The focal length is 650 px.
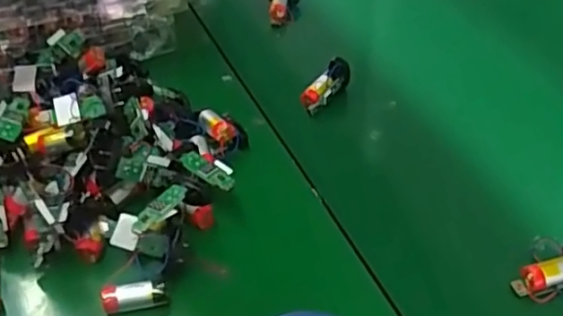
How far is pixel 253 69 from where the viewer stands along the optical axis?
0.80 m

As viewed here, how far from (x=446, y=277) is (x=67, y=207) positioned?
0.58m

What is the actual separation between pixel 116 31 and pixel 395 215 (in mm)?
481

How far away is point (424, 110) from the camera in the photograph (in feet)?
2.79

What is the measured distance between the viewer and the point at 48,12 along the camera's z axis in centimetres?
51.0

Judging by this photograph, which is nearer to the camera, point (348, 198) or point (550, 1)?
point (550, 1)

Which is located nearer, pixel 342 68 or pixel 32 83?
pixel 32 83

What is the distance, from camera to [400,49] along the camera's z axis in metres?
0.84

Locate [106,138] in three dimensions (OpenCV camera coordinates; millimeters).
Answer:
(-116, -13, 432)

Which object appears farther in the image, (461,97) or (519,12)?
(461,97)

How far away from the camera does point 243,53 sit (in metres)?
0.79

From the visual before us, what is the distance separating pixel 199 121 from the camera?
487 millimetres

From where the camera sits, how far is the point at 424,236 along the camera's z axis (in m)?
0.87

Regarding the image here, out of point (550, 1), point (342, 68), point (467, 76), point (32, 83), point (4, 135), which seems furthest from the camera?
point (467, 76)

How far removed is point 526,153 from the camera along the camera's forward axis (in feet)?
2.67

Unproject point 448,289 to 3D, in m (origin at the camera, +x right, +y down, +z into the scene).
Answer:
(0.221, 0.174, 0.853)

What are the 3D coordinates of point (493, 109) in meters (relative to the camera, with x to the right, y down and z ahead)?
(0.271, -0.062, 0.820)

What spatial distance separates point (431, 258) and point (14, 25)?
593 millimetres

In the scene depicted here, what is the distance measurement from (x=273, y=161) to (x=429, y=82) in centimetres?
26.7

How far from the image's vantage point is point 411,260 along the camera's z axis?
0.87 metres

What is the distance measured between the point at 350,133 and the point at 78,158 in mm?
506

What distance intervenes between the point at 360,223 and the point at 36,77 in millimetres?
520

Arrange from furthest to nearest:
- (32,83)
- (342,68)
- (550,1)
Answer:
1. (550,1)
2. (342,68)
3. (32,83)
